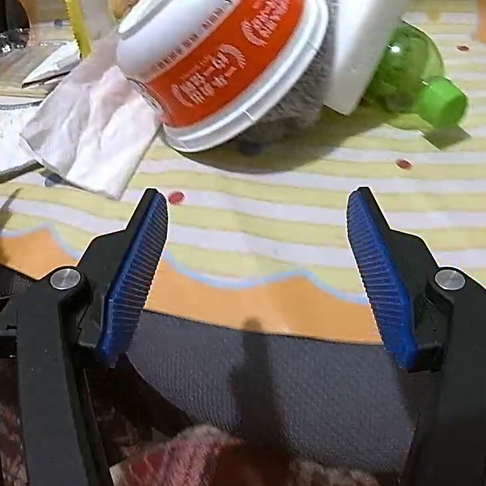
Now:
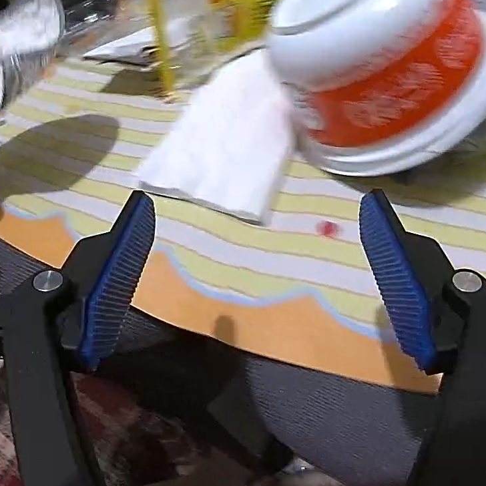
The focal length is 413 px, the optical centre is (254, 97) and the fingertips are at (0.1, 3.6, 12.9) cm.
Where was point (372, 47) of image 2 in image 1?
[181, 36]
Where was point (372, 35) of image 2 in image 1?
[180, 27]
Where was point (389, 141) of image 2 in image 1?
[216, 116]
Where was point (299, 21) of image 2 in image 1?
[131, 24]
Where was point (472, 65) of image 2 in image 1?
[286, 41]
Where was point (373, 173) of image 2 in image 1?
[209, 146]
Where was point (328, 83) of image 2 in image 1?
[152, 72]
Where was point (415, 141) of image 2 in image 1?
[236, 113]
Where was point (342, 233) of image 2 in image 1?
[188, 200]
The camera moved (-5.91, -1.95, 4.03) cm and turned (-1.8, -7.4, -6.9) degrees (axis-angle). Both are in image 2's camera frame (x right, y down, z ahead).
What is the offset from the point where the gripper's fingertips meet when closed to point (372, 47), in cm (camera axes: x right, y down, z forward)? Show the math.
Same point in image 1: (181, 36)
Lens distortion: small
Corrected for the turn = (181, 36) rotated by (1.8, 7.4, 6.9) degrees = (243, 18)
Disparity in x = 243 - 372 = -129 px
Pixels from centre = 243 - 254 = -11 px
Depth = (focal length · move right - pixels from centre · move ahead) / disparity = (413 · (-5.91) - (-11) · 4.03) / (-129) = (-2440.83 - (-44.33)) / (-129) = -2396.5 / (-129) = 18.6 cm
Right of the camera ≈ 5.5 cm
Down from the camera ≈ -2.3 cm
Offset = (right, down, depth) - fingertips = (5.5, -2.3, 18.6) - (0.1, 3.6, 12.9) = (5.4, -5.9, 5.7) cm
Between the fingers? no
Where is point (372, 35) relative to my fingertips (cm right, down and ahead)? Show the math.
Same point in image 1: (180, 27)
Lens distortion: small
Corrected for the turn = (180, 27) rotated by (1.8, 7.4, 6.9) degrees = (243, 9)
Disparity in x = 243 - 372 = -129 px
Pixels from centre = 243 - 254 = -11 px
Depth = (focal length · move right - pixels from centre · move ahead) / disparity = (413 · (-5.91) - (-11) · 4.03) / (-129) = (-2440.83 - (-44.33)) / (-129) = -2396.5 / (-129) = 18.6 cm
Right of the camera ≈ 5.5 cm
Down from the camera ≈ -2.9 cm
Offset = (right, down, depth) - fingertips = (5.5, -2.9, 18.6) - (0.1, 3.6, 12.9) = (5.4, -6.5, 5.7) cm
Between the fingers? no
